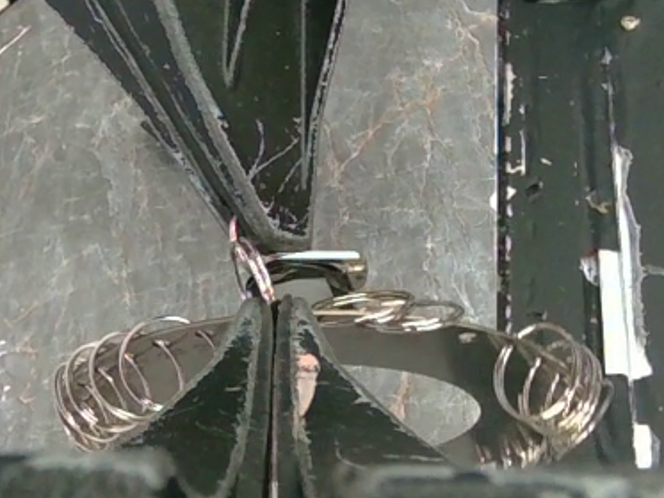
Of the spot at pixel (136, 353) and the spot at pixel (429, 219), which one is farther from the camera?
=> spot at pixel (429, 219)
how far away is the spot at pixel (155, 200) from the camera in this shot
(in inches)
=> 19.6
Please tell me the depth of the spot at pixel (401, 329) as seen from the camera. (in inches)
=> 6.3
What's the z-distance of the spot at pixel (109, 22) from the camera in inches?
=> 5.8
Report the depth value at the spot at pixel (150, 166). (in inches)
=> 20.2
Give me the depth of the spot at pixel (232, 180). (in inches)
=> 6.0
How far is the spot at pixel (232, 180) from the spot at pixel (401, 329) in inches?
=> 1.8
